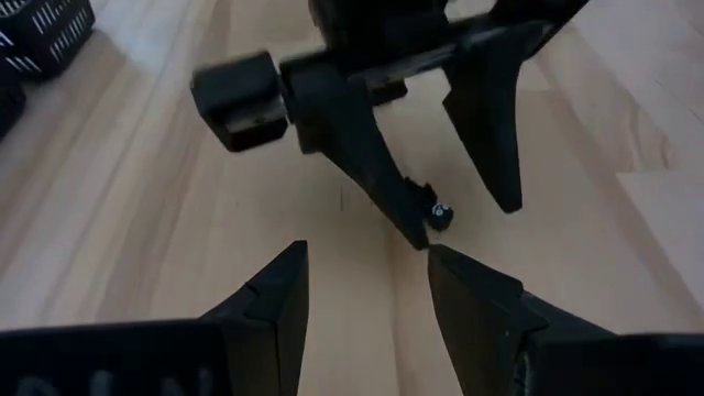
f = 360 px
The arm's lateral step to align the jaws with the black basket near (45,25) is 25 cm to the left.
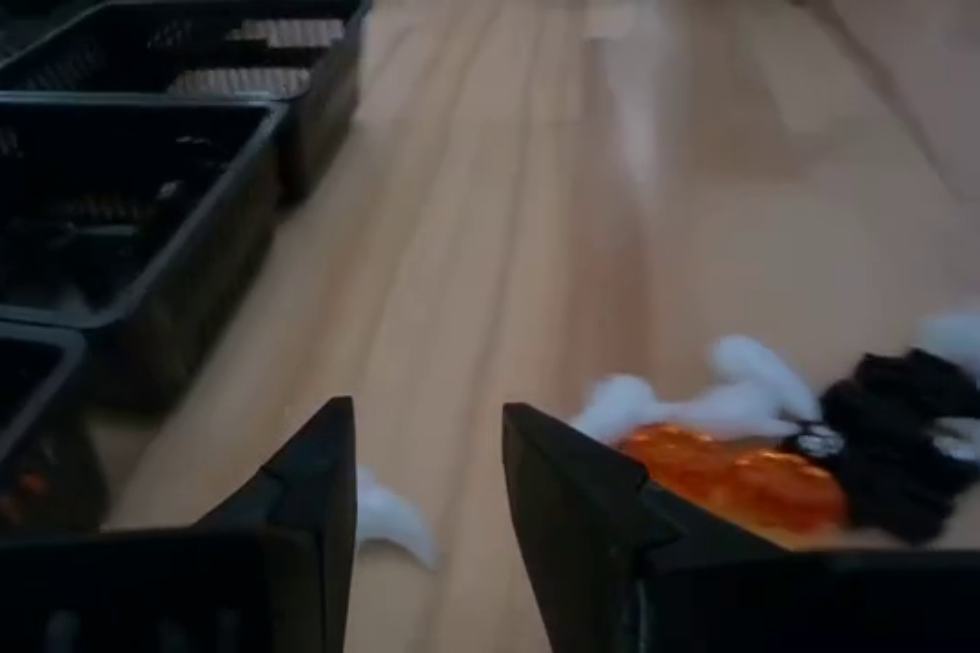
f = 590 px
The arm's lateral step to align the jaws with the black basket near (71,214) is 16 cm to the left.
